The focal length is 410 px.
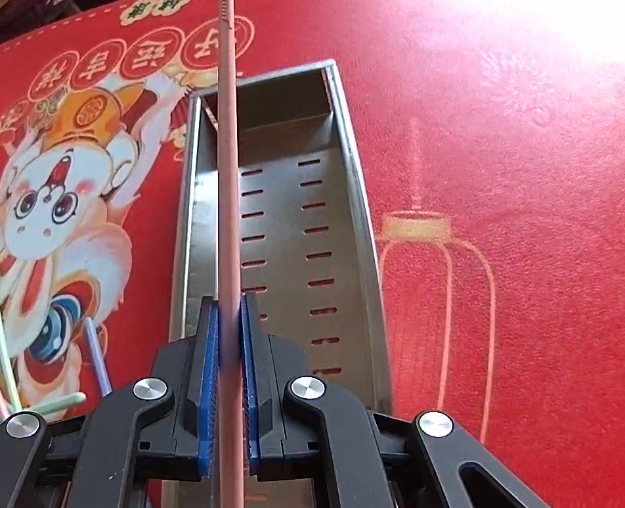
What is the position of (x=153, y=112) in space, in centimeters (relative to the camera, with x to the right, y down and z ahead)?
(-12.6, -11.5, 29.7)

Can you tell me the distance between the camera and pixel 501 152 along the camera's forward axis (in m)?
0.23

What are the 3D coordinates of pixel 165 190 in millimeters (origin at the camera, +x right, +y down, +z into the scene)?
(-99, -42, 260)

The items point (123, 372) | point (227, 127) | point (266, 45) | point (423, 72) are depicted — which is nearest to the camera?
point (227, 127)

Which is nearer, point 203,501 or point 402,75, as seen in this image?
point 203,501

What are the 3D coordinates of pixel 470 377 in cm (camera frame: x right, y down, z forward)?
(8.0, 6.1, 18.4)

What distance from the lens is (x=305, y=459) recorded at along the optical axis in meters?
0.07

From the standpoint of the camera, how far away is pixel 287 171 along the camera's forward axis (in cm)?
24.9

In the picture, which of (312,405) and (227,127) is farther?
(227,127)

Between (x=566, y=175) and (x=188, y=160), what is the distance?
0.23m

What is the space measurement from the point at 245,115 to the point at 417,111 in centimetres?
11.6

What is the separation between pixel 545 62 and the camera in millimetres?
253

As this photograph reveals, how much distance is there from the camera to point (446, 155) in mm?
236

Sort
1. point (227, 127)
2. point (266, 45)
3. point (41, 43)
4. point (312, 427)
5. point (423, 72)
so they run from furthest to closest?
point (41, 43), point (266, 45), point (423, 72), point (227, 127), point (312, 427)

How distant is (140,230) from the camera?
25.0 cm

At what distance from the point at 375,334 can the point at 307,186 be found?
113mm

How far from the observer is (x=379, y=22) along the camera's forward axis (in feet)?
0.98

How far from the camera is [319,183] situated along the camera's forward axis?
0.794ft

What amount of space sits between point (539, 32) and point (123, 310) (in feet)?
1.25

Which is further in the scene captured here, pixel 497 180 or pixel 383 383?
pixel 497 180

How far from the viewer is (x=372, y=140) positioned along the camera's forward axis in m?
0.25

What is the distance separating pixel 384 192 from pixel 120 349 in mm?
180

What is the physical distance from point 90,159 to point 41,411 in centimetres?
20.2
